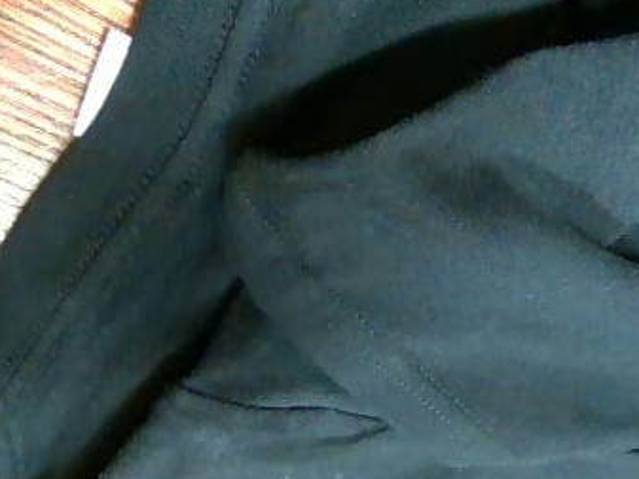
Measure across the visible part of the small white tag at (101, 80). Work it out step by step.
Real size ≈ 2.5 cm
Endpoints: (81, 135), (121, 31)
Size in pixels = √((121 − 81)² + (135 − 31)²) = 111 px
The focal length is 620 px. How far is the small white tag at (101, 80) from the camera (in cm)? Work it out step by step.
Depth = focal length × real size / size in pixels = 620 × 2.5 / 111 = 14.0 cm
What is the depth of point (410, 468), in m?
0.203
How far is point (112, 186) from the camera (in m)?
0.151
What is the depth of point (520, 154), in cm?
14.5
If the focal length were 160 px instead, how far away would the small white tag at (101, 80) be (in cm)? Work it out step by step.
Depth = focal length × real size / size in pixels = 160 × 2.5 / 111 = 3.6 cm
